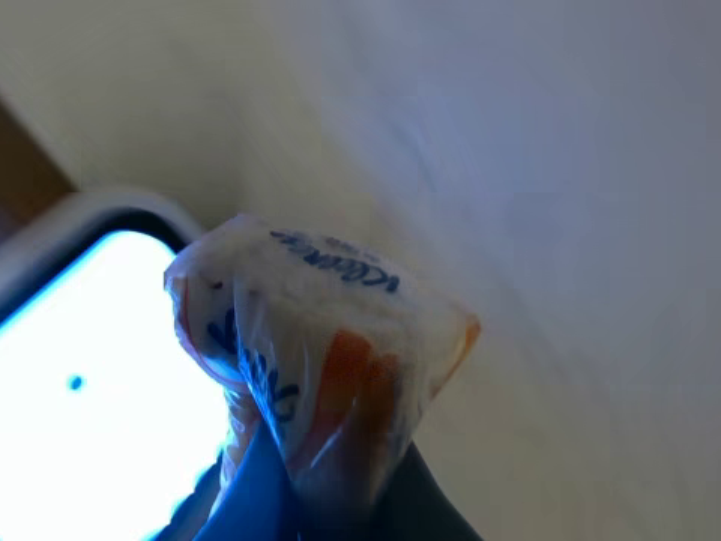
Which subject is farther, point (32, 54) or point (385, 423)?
point (32, 54)

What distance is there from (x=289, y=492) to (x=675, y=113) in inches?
5.47

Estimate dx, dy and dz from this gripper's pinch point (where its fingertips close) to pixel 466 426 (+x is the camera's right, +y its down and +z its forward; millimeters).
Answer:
(58, 39, 141)

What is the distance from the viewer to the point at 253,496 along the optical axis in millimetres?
62

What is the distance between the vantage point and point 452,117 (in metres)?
0.154

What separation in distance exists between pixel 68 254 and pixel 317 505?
89 millimetres

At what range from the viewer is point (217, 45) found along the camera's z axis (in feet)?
0.523

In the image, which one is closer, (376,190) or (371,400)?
(371,400)

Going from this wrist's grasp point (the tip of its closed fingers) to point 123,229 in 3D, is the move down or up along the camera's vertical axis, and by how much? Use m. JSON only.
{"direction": "up", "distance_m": 0.045}

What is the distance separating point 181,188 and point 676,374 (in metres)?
0.203

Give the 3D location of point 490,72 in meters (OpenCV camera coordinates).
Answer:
(0.037, -0.057, 0.144)

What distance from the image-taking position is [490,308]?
19.3 centimetres

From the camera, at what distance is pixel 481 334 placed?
202 mm

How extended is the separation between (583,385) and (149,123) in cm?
20.1

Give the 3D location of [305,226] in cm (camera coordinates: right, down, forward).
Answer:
(-2.2, -1.8, 19.3)

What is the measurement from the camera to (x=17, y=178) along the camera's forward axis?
190 mm

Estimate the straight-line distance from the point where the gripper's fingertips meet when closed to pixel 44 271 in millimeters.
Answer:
77

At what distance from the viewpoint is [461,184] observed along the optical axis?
0.546ft

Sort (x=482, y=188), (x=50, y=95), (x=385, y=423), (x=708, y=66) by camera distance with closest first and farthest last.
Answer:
(x=385, y=423) < (x=708, y=66) < (x=482, y=188) < (x=50, y=95)

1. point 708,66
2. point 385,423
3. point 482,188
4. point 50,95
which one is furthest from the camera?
point 50,95

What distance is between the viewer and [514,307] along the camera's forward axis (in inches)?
7.47

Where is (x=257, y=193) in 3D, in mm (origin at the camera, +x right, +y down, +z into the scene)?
(-41, -31, 190)

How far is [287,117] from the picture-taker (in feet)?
0.552

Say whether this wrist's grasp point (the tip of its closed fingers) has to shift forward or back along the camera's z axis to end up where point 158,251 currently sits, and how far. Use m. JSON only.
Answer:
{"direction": "forward", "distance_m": 0.039}

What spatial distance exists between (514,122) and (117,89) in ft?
0.474

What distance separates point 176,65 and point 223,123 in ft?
0.083

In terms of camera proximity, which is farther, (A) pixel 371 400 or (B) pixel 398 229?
(B) pixel 398 229
